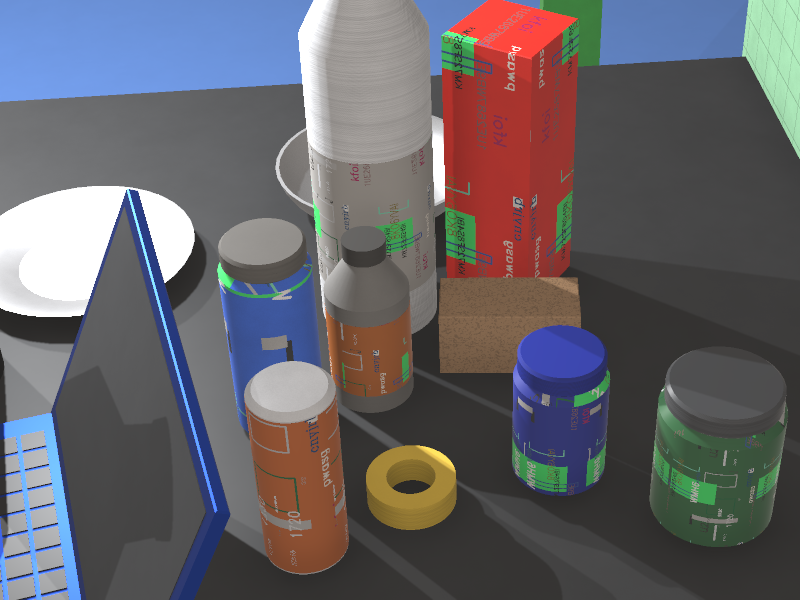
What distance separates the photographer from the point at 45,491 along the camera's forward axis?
940 millimetres

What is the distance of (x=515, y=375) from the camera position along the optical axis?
2.974 feet

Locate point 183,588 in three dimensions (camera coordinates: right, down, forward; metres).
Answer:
(-0.107, 0.143, 0.711)

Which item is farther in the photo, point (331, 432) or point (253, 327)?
point (253, 327)

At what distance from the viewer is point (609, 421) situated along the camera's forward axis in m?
0.99

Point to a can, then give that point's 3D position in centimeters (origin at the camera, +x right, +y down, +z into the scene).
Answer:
[298,466], at (-5.9, 9.6, 83.1)

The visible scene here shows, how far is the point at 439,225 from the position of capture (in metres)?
1.19

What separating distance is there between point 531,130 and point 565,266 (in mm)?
165

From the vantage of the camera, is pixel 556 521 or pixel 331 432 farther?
pixel 556 521

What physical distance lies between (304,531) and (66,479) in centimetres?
17.9

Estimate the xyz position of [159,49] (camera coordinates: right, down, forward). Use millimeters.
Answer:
(-531, -553, 3175)

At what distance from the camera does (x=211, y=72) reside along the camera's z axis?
308.0 centimetres

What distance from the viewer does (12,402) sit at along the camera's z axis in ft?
3.39

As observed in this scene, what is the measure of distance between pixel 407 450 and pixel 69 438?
0.731 ft

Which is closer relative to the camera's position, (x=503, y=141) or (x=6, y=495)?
(x=6, y=495)

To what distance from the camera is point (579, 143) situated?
1285mm

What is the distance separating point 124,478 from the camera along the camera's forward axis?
32.48 inches

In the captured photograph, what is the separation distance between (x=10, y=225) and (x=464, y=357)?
0.41 m
